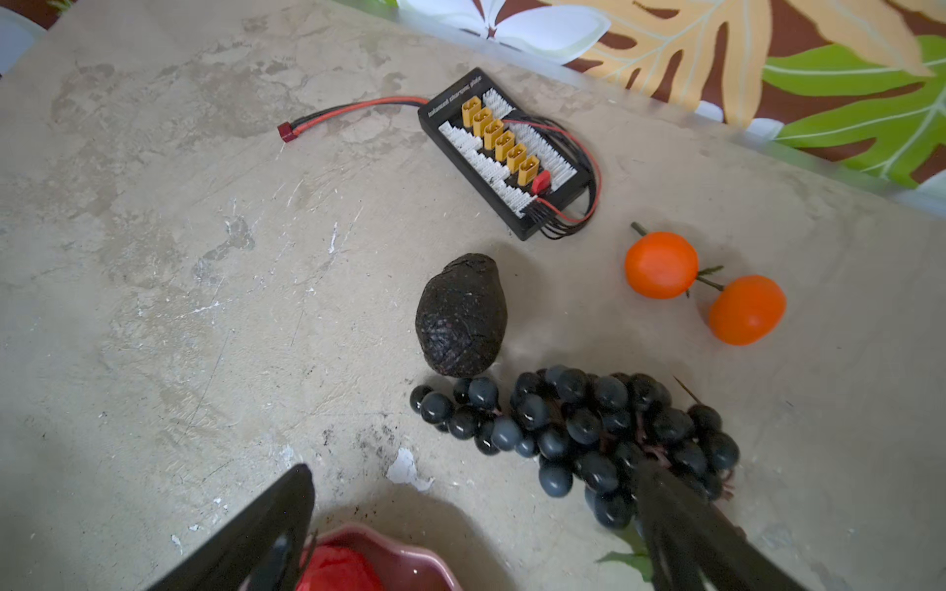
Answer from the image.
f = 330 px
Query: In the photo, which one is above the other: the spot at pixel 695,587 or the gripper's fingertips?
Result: The gripper's fingertips
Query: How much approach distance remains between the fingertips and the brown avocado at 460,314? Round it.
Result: 4 inches
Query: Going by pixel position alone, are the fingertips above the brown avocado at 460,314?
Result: No
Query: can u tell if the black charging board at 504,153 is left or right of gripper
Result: Right
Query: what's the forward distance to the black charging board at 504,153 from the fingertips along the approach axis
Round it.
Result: 9 inches
